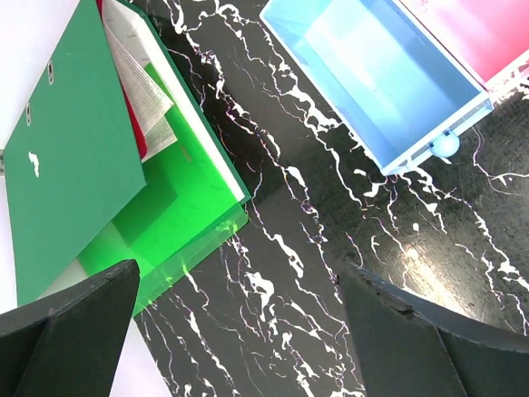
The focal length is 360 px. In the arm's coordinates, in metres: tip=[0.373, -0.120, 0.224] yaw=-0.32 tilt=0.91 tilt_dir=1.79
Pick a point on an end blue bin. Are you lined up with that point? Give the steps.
End blue bin: pixel (381, 71)
Where the gripper would land if lowered vertically: (369, 219)
Offset right in the image ≈ 0.006 m
Offset up in the image ≈ 0.129 m
Image right, in the arm's axes = (cos(yaw), sin(yaw)) = (cos(-0.32), sin(-0.32)) = (0.949, -0.315)
Image up, in the arm's axes = (-sin(yaw), cos(yaw)) = (0.315, 0.949)
Move = offset right × image right + offset up × image up = 0.006 × (0.949, -0.315) + 0.129 × (0.315, 0.949) = (0.046, 0.121) m
New position = tip + move = (0.373, -0.120) + (0.046, 0.121) = (0.419, 0.001) m
Length of the move = √(0.046² + 0.121²) = 0.129 m
Lined up (within 0.02 m)? 0.129 ≥ 0.02, so no
